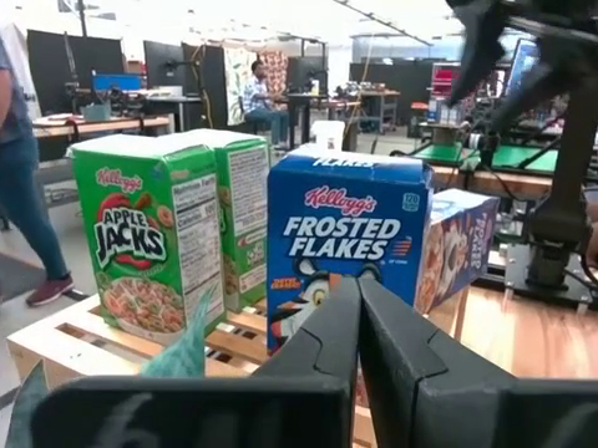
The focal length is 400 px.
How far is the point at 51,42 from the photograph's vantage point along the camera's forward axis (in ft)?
14.230

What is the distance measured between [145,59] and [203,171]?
4937 mm

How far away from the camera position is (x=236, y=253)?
28.2 cm

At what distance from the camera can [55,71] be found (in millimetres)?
4374

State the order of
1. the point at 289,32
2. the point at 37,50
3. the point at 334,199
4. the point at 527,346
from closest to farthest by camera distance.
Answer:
the point at 334,199 → the point at 527,346 → the point at 37,50 → the point at 289,32

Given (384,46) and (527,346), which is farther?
(384,46)

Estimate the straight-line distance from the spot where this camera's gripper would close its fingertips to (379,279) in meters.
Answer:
0.081

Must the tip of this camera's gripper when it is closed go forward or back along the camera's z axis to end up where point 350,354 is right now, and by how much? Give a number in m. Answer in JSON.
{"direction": "back", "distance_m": 0.045}

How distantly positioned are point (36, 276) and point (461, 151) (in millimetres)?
2643

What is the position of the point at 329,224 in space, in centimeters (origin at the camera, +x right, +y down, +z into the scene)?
(1.4, 0.0, 18.7)

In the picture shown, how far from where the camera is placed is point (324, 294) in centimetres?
19.5

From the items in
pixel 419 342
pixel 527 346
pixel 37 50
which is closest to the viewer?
pixel 419 342

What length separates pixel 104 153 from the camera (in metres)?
0.236

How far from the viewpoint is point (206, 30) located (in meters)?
4.988

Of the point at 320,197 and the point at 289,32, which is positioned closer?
the point at 320,197

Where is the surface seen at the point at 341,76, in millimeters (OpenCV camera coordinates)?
(569, -1933, 5265)

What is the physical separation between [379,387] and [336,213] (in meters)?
0.113

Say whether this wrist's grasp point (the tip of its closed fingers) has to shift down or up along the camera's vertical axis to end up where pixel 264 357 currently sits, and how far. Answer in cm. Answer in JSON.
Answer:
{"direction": "down", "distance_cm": 6.2}

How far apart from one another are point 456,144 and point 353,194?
2.081 metres

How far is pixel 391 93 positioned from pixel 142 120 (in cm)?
308.0

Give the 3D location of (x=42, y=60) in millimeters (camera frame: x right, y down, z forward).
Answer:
(-2619, -1681, 4283)

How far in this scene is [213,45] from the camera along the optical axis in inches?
196.59

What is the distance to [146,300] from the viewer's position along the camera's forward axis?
0.256 m

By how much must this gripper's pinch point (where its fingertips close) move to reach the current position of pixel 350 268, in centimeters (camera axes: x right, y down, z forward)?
(0.8, 0.1, 8.1)

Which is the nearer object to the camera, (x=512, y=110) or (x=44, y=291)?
(x=512, y=110)

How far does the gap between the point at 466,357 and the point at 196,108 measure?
5.288 m

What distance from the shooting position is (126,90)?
4361 mm
